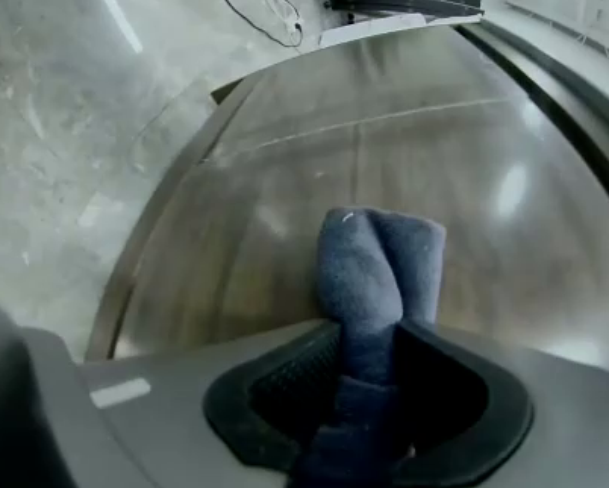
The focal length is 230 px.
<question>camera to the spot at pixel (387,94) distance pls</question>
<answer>23.2 centimetres</answer>
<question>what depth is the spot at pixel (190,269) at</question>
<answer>21.7 centimetres</answer>
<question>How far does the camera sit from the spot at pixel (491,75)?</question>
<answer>17.4 centimetres</answer>
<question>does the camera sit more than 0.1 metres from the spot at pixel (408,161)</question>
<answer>Yes</answer>
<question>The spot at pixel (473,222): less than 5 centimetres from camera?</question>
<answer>No</answer>
